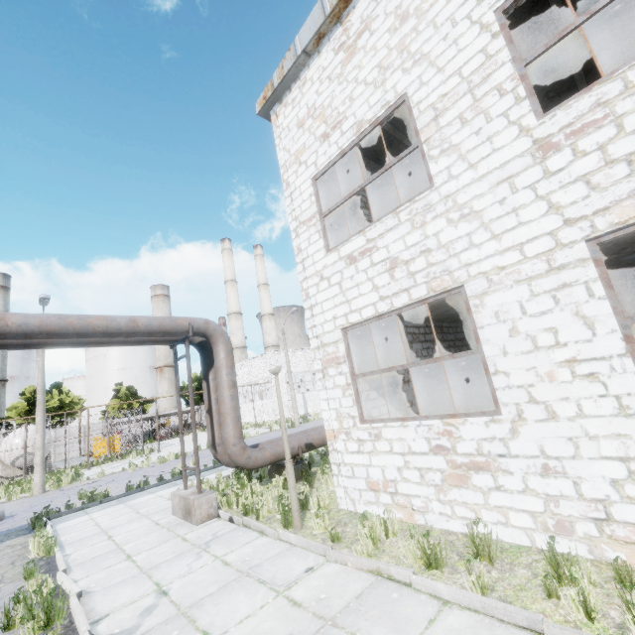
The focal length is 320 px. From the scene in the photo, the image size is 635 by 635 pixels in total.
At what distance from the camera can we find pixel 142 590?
5160mm

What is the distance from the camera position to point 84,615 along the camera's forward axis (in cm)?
472

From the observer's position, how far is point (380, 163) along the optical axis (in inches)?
492

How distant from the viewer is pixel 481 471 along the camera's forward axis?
196 inches

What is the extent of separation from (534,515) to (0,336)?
10.1 meters

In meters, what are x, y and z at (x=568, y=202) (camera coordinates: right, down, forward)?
(3.37, -1.54, 4.27)

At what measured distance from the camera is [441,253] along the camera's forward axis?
18.2ft

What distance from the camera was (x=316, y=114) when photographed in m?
8.07

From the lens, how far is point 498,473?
189 inches

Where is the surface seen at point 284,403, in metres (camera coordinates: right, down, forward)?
(-3.63, 9.38, 34.69)

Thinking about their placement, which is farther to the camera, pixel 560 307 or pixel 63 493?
pixel 63 493

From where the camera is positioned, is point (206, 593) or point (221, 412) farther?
point (221, 412)

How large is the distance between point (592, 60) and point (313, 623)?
1658 centimetres

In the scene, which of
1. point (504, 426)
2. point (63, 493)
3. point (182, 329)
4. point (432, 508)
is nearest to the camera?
point (504, 426)

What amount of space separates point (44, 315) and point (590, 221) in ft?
33.1

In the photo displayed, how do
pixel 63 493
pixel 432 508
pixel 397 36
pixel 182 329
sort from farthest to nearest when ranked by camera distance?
pixel 63 493 → pixel 182 329 → pixel 397 36 → pixel 432 508

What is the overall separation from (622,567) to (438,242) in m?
4.76

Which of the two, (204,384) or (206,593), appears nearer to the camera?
(206,593)

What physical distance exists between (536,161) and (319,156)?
4908 millimetres

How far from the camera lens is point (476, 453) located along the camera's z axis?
5047mm

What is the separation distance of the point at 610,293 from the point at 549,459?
92.2 inches

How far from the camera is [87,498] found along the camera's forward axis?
11.9 metres

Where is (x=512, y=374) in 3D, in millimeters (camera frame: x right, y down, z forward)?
(2888, 845, 4703)
